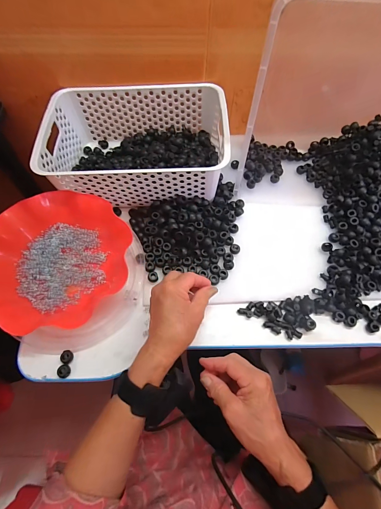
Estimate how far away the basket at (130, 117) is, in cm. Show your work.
Endpoints: (31, 154), (230, 145)
Physical size ≈ 36.1 cm
Size in the image = sqrt((230 - 31)^2 + (154 - 145)^2) = 199 px
Focal length ≈ 270 px
Depth = focal length * physical size / size in the image = 270 * 36.1 / 199 = 49.0 cm
